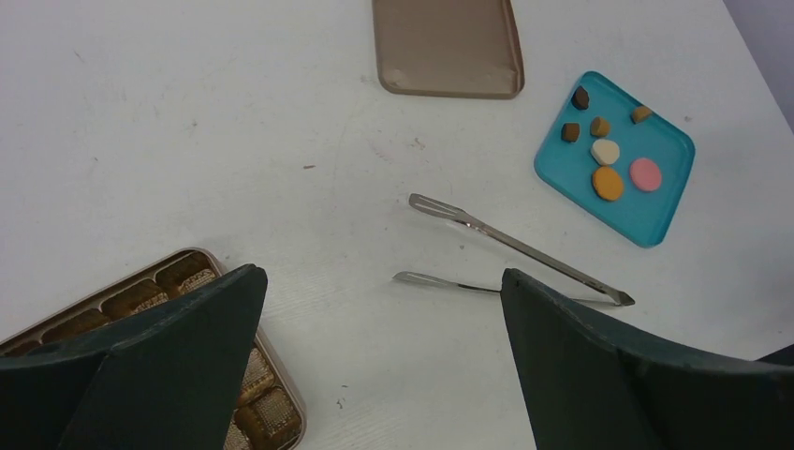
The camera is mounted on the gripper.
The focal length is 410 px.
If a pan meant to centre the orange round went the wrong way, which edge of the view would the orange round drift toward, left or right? right
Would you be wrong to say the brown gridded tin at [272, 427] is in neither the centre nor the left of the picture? yes
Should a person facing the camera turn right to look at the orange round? no
